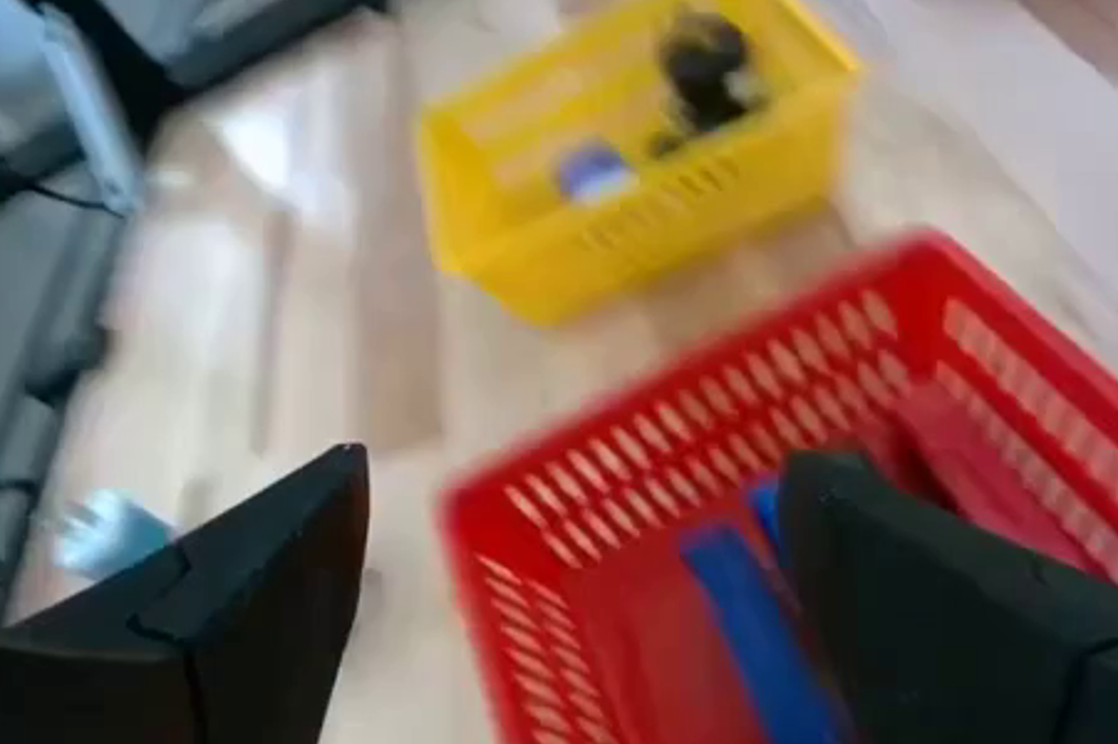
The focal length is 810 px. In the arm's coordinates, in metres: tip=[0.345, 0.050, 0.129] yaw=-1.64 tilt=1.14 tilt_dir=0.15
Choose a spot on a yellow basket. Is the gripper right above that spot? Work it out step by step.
Yellow basket: pixel (554, 251)
Spot straight below the gripper: (752, 709)
Offset right in the picture ≈ -0.035 m
Offset up in the picture ≈ 0.156 m
Picture right, in the arm's axes = (cos(yaw), sin(yaw)) = (cos(-1.64), sin(-1.64)) = (-0.069, -0.998)
Picture up, in the arm's axes = (-sin(yaw), cos(yaw)) = (0.998, -0.069)
Move = offset right × picture right + offset up × picture up = -0.035 × (-0.069, -0.998) + 0.156 × (0.998, -0.069) = (0.158, 0.024) m
Target = tip + move = (0.345, 0.050) + (0.158, 0.024) = (0.503, 0.074) m
Distance to move = √(0.158² + 0.024²) = 0.160 m
Lined up (within 0.02 m)? 0.160 ≥ 0.02, so no
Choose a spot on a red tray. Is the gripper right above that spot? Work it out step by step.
Red tray: pixel (618, 703)
Spot straight below the gripper: (752, 709)
Offset right in the picture ≈ -0.041 m
Offset up in the picture ≈ 0.017 m
Picture right, in the arm's axes = (cos(yaw), sin(yaw)) = (cos(-1.64), sin(-1.64)) = (-0.069, -0.998)
Picture up, in the arm's axes = (-sin(yaw), cos(yaw)) = (0.998, -0.069)
Move = offset right × picture right + offset up × picture up = -0.041 × (-0.069, -0.998) + 0.017 × (0.998, -0.069) = (0.020, 0.040) m
Target = tip + move = (0.345, 0.050) + (0.020, 0.040) = (0.365, 0.090) m
Distance to move = √(0.020² + 0.040²) = 0.045 m
Lined up (within 0.02 m)? 0.045 ≥ 0.02, so no
